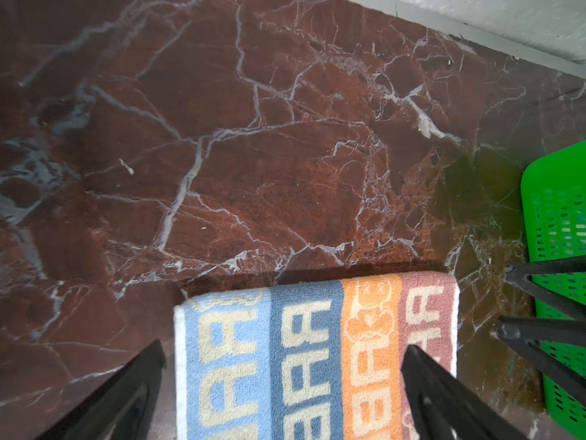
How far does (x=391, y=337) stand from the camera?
0.769 ft

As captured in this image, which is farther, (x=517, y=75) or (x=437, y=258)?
(x=517, y=75)

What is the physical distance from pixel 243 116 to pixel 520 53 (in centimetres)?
38.8

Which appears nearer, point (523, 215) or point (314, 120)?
point (314, 120)

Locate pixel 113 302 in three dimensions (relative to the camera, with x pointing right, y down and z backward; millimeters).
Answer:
(-120, 51, -159)

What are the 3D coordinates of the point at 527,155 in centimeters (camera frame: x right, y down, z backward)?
(30.1, -7.7, -33.1)

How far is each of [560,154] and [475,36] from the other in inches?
6.32

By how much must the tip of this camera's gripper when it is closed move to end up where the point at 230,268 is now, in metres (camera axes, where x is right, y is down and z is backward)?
(-0.044, -0.015, -0.095)

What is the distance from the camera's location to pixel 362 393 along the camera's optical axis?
0.222 meters

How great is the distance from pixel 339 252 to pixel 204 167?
133 millimetres

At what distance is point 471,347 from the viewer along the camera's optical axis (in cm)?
28.4

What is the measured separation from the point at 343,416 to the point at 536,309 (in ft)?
0.928

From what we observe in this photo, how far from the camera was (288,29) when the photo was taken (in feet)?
0.696

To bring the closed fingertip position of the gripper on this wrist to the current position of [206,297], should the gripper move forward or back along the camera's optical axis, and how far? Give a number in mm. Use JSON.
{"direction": "forward", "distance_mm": 76}

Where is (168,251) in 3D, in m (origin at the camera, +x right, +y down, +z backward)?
(-0.090, 0.021, -0.173)

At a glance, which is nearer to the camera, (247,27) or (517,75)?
(247,27)

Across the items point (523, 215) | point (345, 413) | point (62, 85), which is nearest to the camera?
point (62, 85)

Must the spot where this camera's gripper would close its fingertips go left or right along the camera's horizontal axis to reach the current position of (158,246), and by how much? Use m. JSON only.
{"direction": "left", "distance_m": 0.090}

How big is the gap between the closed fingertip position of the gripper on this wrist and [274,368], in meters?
0.114

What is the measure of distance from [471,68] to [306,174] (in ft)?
0.817

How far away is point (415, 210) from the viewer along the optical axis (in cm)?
26.0

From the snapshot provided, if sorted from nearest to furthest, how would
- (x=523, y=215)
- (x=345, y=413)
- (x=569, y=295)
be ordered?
(x=345, y=413), (x=569, y=295), (x=523, y=215)

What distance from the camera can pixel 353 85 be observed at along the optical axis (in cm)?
23.5

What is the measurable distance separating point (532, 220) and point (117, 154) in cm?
43.1

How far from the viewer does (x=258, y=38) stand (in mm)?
202

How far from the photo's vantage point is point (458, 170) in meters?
0.284

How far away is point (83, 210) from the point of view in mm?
154
